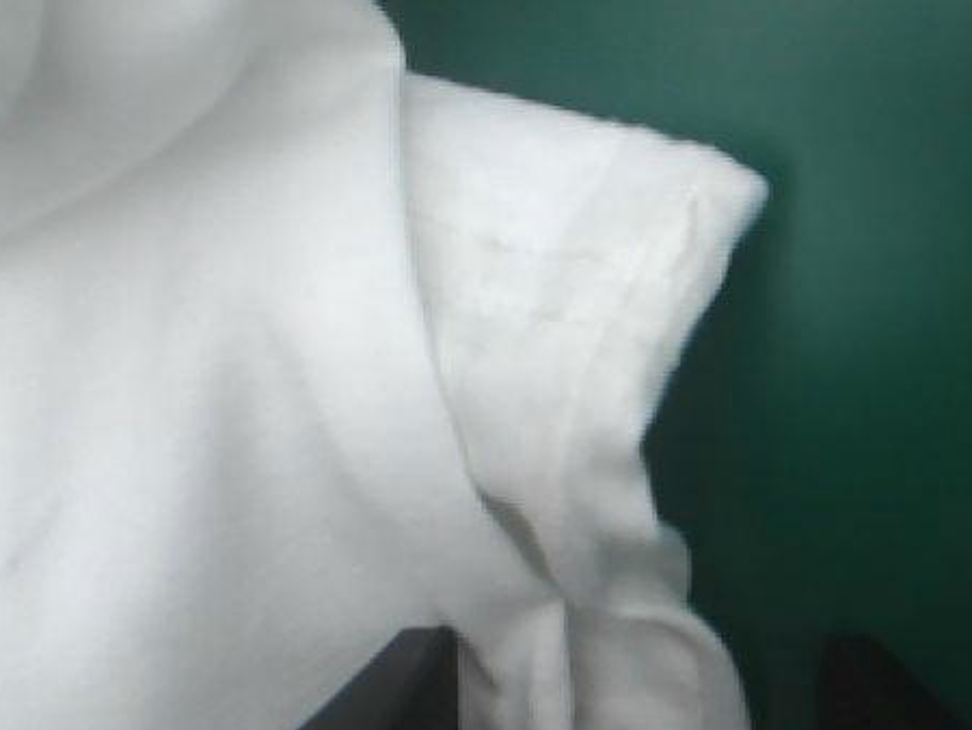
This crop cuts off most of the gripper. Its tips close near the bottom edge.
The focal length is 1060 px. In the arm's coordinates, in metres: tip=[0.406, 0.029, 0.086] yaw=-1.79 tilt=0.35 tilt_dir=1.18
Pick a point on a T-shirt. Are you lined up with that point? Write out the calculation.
T-shirt: pixel (199, 389)
Where the gripper would land: (638, 707)
Offset right in the picture ≈ -0.046 m
Offset up in the picture ≈ 0.036 m
Picture right, in the arm's axes = (cos(yaw), sin(yaw)) = (cos(-1.79), sin(-1.79)) = (-0.217, -0.976)
Picture up, in the arm's axes = (-sin(yaw), cos(yaw)) = (0.976, -0.217)
Move = offset right × picture right + offset up × picture up = -0.046 × (-0.217, -0.976) + 0.036 × (0.976, -0.217) = (0.045, 0.037) m
Target = tip + move = (0.406, 0.029) + (0.045, 0.037) = (0.451, 0.066) m
Distance to move = √(0.045² + 0.037²) = 0.058 m
Lined up (within 0.02 m)? 0.058 ≥ 0.02, so no
